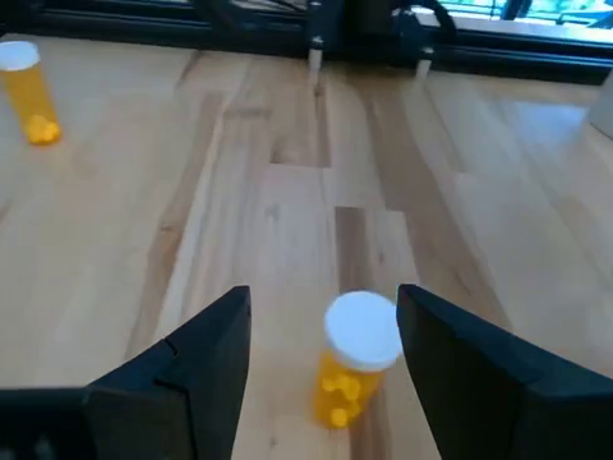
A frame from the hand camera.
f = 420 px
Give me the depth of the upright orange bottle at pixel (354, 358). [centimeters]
12.5cm.
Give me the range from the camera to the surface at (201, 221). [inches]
9.4in.
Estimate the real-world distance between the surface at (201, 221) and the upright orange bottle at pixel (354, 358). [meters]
0.145m.
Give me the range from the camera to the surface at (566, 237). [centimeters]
26.4cm.
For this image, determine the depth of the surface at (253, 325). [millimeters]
196mm.
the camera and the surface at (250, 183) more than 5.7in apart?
Yes.
